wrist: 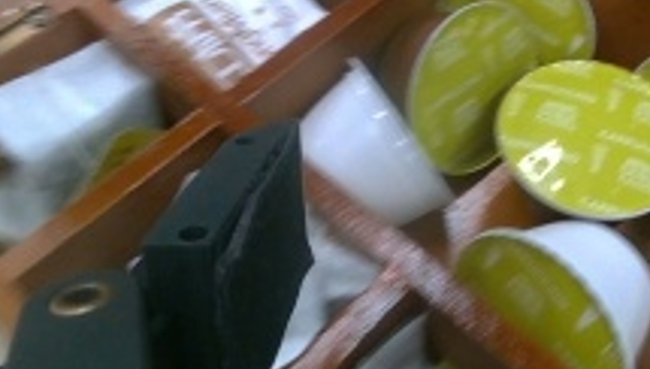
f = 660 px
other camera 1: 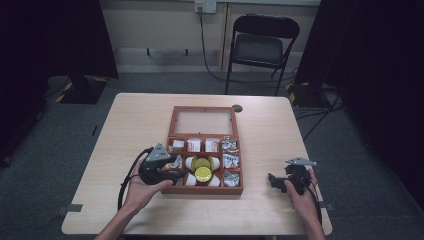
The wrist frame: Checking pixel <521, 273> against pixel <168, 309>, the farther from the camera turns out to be pixel <521, 273>.
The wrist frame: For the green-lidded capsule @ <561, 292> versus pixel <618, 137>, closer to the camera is the green-lidded capsule @ <561, 292>.
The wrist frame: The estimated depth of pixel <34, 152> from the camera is 6.8 inches.
